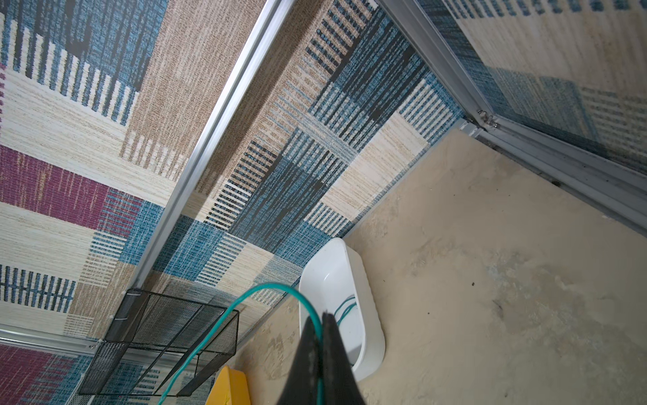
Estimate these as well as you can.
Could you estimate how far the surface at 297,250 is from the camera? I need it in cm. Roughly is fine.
Approx. 65 cm.
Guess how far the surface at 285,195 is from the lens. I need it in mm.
Approx. 553 mm.
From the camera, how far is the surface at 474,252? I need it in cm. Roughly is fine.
Approx. 33 cm.
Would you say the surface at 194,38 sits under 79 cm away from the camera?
Yep.
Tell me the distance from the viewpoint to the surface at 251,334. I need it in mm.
Approx. 778 mm.
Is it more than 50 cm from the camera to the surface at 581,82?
Nope.
